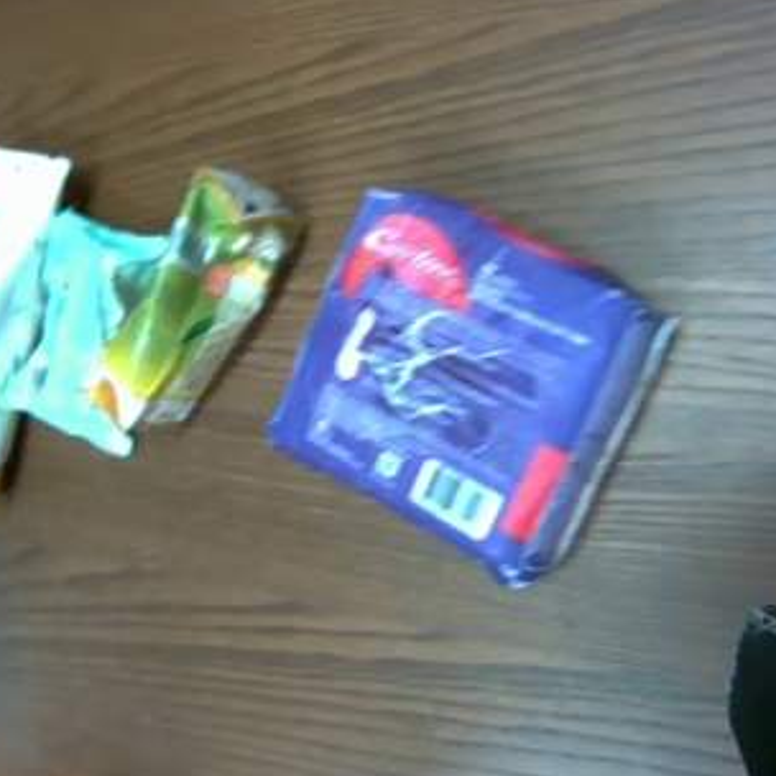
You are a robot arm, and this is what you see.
the purple packet physical width (m)	0.132
the barcode at (463, 501) / the purple packet at (483, 350) distance (m)	0.058
the purple packet camera depth (m)	0.318
distance from camera to the barcode at (463, 501) (m)	0.319
